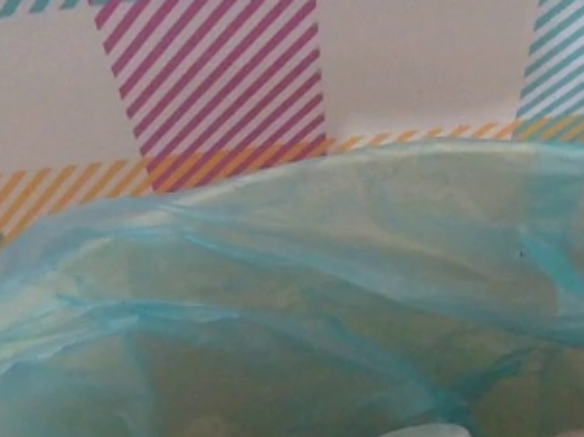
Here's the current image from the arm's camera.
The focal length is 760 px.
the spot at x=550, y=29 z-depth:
314 millimeters.
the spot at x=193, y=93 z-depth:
329 millimeters.
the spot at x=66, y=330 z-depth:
167 millimeters.
